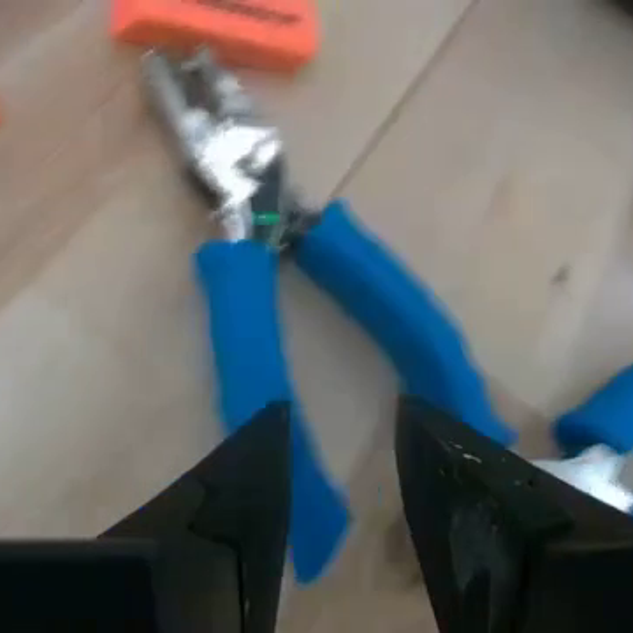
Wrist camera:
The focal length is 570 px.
In tool terms, how much left/right and up/down until the tool tip points at the pliers at column 229, row 143 (centimeters)?
2.8 to the left, 4.8 up
